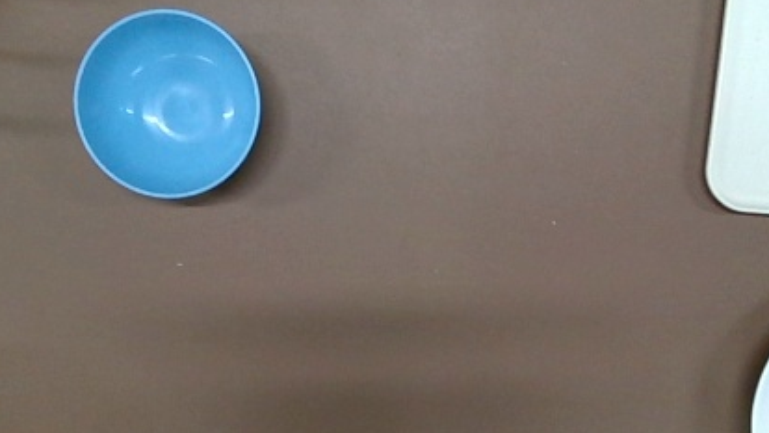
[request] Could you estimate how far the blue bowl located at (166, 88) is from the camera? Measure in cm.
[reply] About 56.1cm.
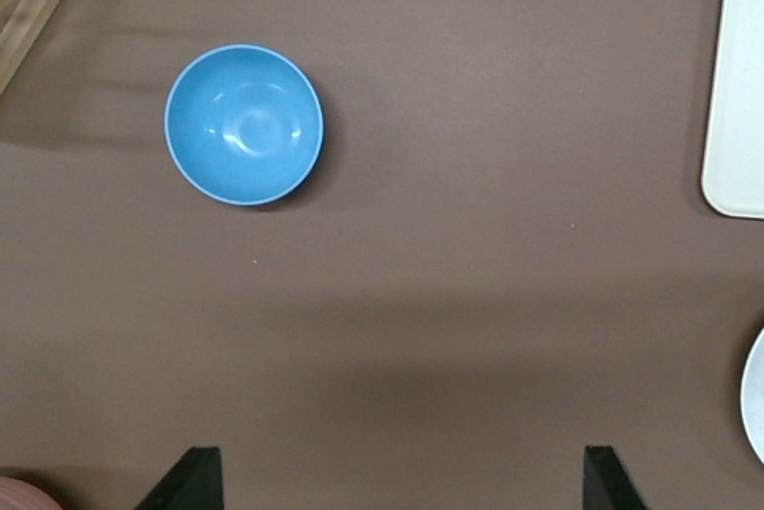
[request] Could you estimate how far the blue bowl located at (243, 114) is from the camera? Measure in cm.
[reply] About 56.2cm.
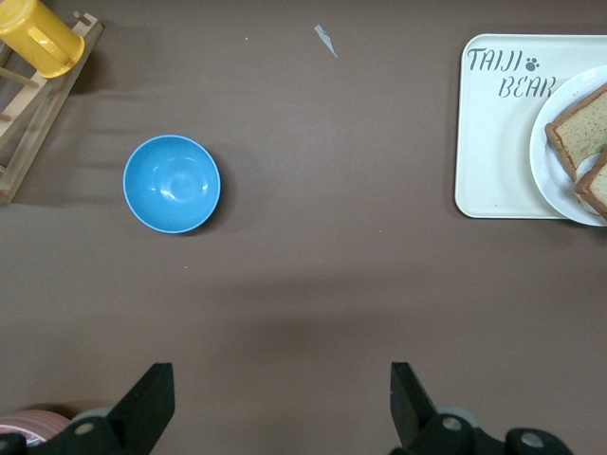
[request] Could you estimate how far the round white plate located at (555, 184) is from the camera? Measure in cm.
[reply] About 54.4cm.
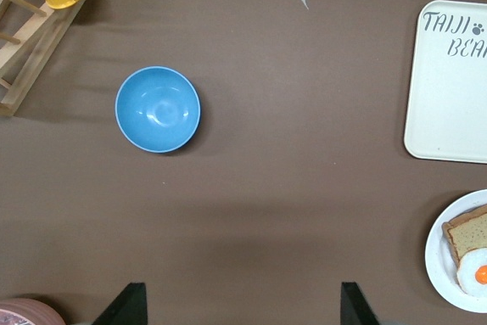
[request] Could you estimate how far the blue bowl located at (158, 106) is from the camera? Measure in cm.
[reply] About 56.3cm.
